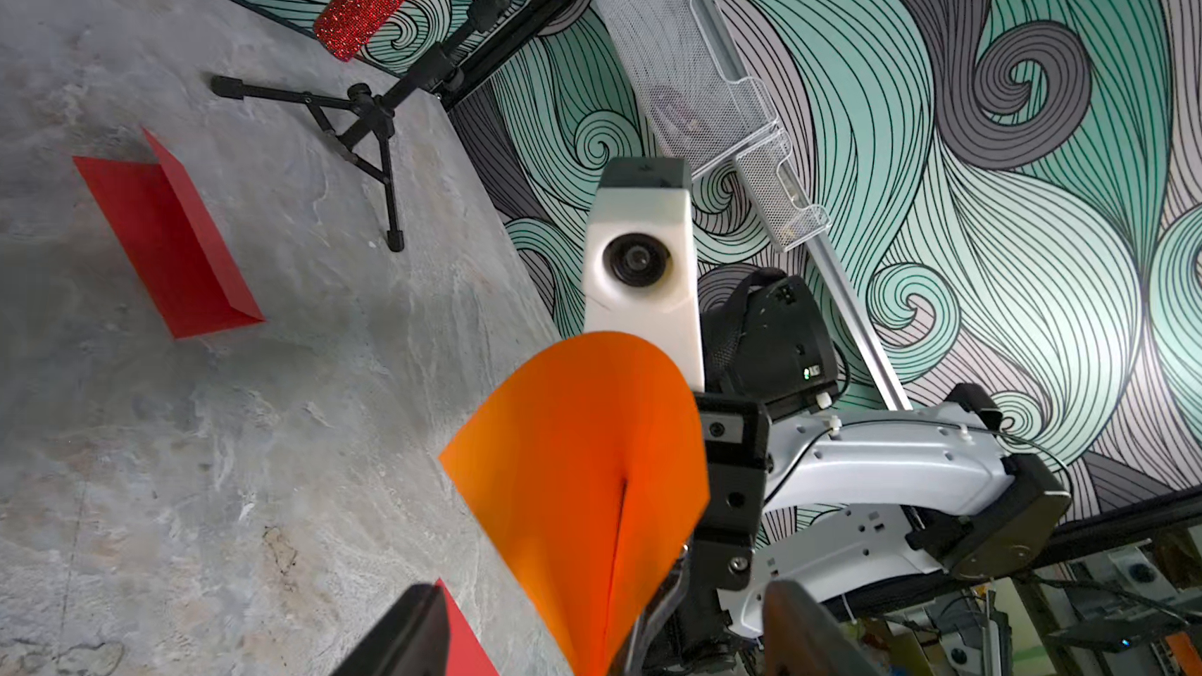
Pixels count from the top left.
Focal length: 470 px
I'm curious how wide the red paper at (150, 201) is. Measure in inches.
Side to side, the width of the red paper at (150, 201) is about 2.3 inches.

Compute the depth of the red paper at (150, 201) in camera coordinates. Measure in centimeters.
The estimated depth of the red paper at (150, 201) from the camera is 31.7 centimeters.

